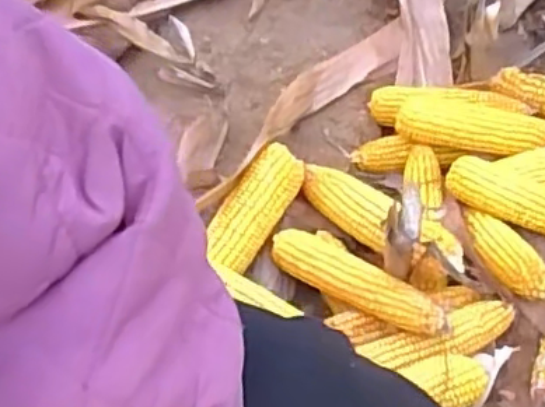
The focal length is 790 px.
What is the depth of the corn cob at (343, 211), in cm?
86.4
